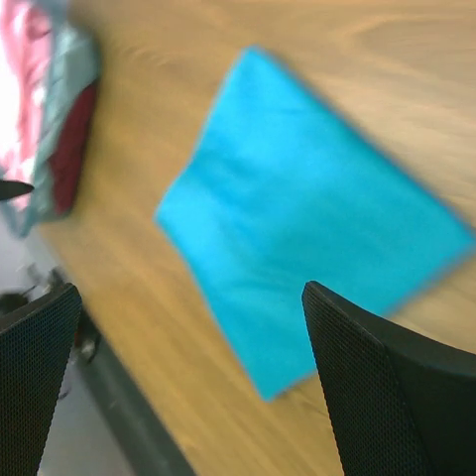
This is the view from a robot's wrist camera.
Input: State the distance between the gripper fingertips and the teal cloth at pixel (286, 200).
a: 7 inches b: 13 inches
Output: a
